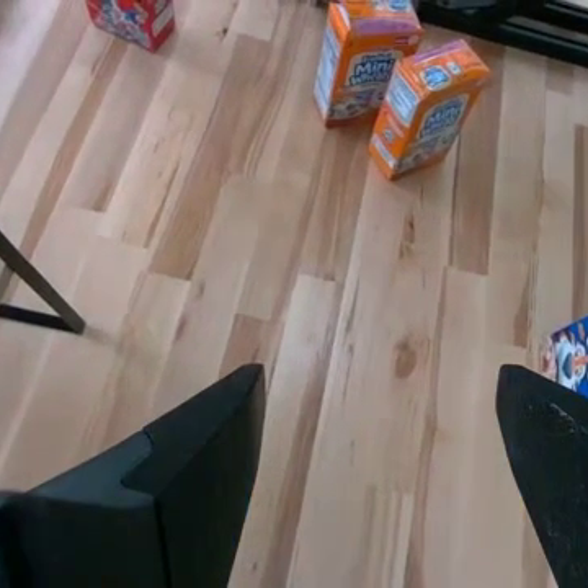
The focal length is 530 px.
| forward gripper travel left to the planks at (378, 425) | 285 mm |
